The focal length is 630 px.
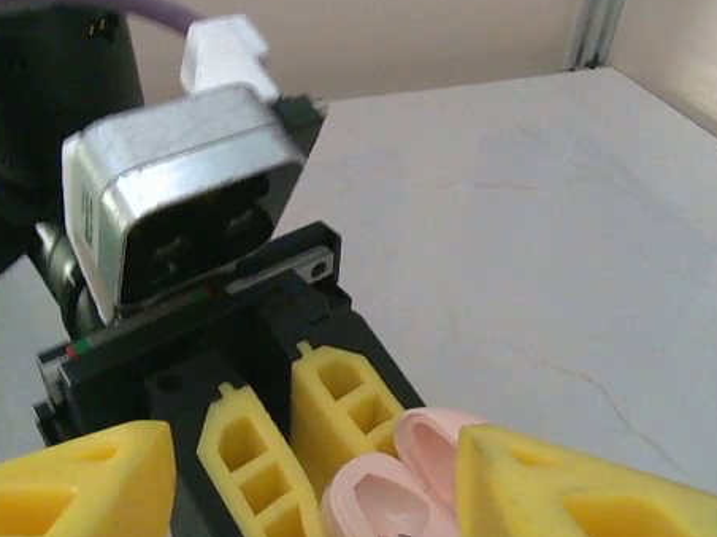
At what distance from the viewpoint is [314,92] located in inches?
29.33

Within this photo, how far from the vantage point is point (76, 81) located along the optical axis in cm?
17.6

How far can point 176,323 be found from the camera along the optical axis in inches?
6.30

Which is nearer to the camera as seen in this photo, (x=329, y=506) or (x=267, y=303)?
(x=329, y=506)

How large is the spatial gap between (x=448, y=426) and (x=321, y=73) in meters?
0.658

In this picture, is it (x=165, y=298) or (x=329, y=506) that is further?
(x=165, y=298)

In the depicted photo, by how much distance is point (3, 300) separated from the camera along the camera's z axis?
0.435 meters

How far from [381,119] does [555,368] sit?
33.6cm

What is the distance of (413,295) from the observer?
18.00 inches

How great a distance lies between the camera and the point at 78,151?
111 millimetres

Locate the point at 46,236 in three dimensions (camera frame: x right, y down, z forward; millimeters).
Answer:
(-112, -11, 215)

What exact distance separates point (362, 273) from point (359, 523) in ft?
1.131

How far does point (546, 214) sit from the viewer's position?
21.09 inches

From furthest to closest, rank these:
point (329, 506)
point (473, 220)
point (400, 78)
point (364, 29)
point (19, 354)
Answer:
point (400, 78) > point (364, 29) > point (473, 220) > point (19, 354) > point (329, 506)

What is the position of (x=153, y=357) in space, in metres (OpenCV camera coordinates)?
(-0.052, 0.022, 0.155)

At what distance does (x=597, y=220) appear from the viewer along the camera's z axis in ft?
1.741

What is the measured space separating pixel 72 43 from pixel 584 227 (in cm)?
44.5

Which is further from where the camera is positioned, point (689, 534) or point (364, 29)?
point (364, 29)

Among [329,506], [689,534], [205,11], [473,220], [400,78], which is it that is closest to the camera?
[689,534]

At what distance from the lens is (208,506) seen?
136 mm

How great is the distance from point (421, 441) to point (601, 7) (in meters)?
0.780

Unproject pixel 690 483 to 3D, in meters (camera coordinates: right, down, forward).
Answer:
(0.179, 0.116, 0.359)

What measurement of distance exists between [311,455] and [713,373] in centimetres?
34.3
